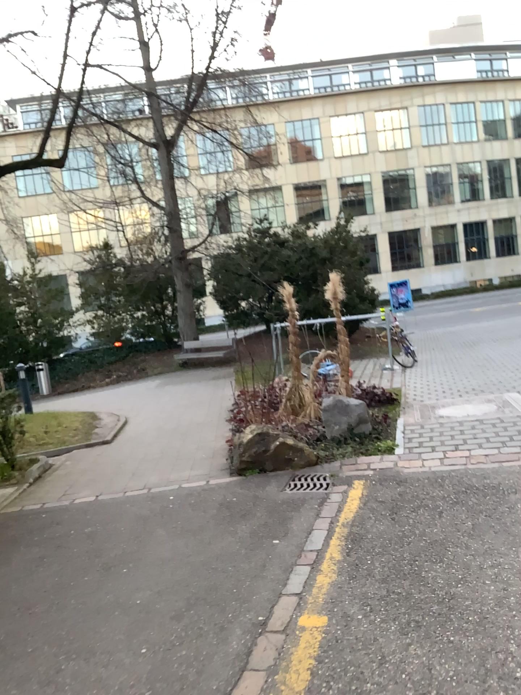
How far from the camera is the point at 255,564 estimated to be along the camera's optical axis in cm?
342

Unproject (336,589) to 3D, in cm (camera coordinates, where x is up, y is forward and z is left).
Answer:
(-129, 300, -40)

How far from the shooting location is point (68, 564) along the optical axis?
12.2 ft

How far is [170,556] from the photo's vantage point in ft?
12.0

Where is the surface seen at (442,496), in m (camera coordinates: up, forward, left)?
(-1.10, 4.07, -1.28)

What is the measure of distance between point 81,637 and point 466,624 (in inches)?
71.2

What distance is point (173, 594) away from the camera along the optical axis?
3158 millimetres

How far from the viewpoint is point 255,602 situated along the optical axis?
9.78 ft

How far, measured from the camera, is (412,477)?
4.58 metres

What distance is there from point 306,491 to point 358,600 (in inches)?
70.8

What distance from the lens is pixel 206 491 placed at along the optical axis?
4.95 m

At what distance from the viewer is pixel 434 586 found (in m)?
2.88

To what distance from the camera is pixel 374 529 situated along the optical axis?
3.69m

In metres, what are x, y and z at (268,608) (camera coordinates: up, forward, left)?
(-1.35, 2.92, -0.05)
